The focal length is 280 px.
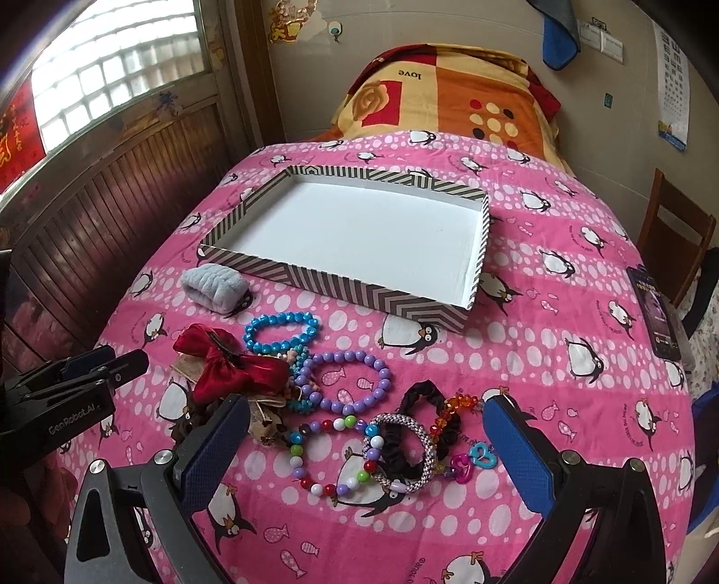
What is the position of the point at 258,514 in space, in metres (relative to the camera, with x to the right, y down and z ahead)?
(-0.078, 0.147, 0.160)

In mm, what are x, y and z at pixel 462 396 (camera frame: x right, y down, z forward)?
(77, 60, 197)

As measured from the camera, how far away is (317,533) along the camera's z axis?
151mm

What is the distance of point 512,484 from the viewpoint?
15.9 centimetres

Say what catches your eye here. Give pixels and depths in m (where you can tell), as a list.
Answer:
- red bow (229, 364): 0.195 m
- dark phone (656, 314)
- wooden chair (674, 234)
- black scrunchie (449, 435): 0.184 m
- purple bead bracelet (346, 382)
- blue bead bracelet (281, 332)

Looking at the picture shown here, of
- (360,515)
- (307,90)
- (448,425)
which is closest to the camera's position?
(360,515)

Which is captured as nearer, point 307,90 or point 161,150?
point 161,150

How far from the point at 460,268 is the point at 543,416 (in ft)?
0.583

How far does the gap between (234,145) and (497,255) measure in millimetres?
753

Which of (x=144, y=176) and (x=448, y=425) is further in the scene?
(x=144, y=176)

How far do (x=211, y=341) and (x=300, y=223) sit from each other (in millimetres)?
217

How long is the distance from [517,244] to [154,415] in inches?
18.43

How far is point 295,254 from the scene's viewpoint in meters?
0.322

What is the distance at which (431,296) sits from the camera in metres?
0.269

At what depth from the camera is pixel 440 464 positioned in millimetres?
169

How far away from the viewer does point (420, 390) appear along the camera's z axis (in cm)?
20.3

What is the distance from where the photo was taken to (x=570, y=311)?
0.248 meters

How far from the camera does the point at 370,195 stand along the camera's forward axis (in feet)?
1.275
